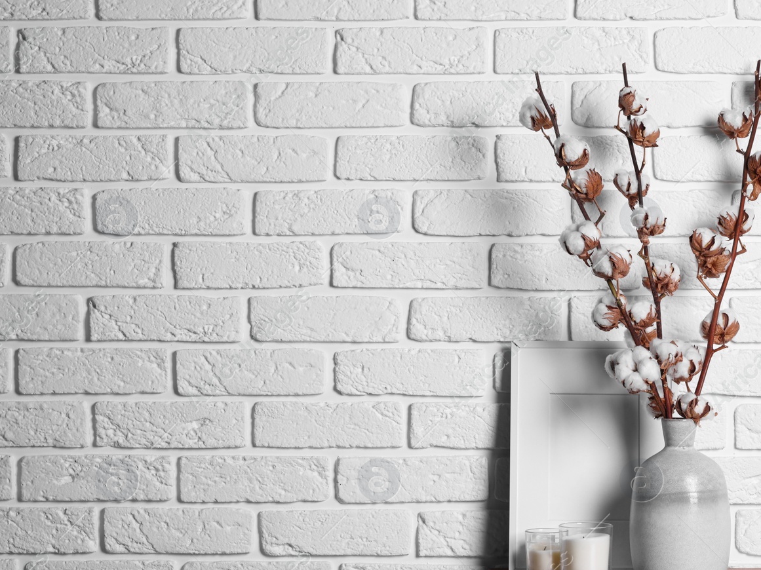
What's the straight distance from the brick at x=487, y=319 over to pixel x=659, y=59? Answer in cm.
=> 41.5 centimeters
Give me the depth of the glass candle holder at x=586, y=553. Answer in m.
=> 1.393 meters
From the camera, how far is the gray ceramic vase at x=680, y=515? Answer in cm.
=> 136.6 centimeters
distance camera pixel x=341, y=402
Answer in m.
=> 1.519 meters
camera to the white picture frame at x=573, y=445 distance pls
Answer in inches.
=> 58.7 inches
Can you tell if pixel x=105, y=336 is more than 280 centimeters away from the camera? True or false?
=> false
